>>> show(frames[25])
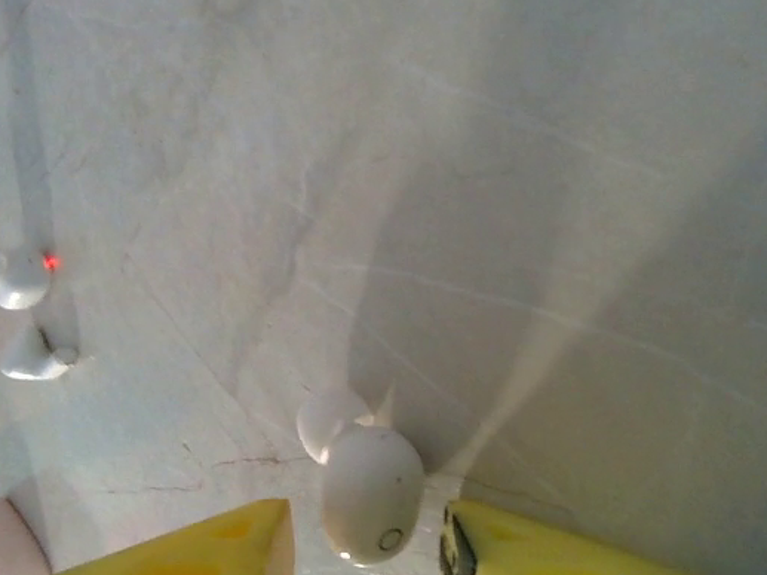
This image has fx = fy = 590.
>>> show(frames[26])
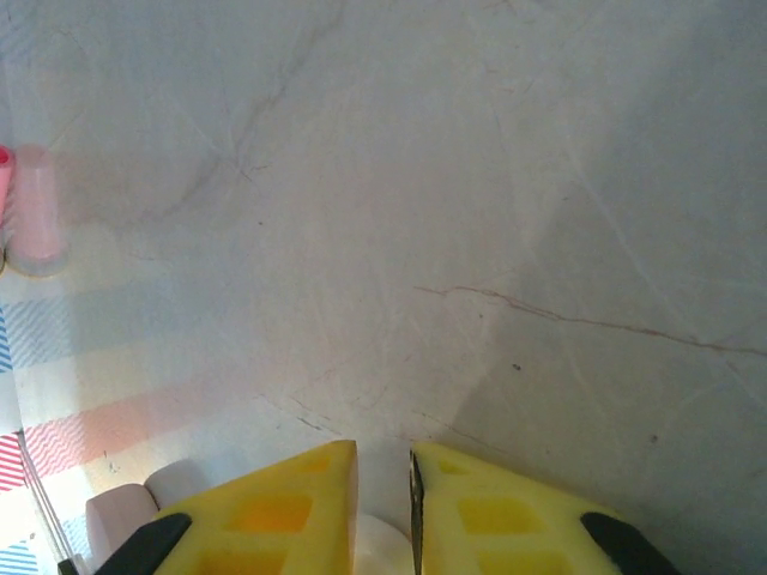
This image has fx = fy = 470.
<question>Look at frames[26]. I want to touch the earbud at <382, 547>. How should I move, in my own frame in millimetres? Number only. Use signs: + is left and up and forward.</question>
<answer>0, -30, 4</answer>
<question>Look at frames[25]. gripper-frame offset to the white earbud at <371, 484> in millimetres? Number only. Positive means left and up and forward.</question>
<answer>0, 12, -3</answer>
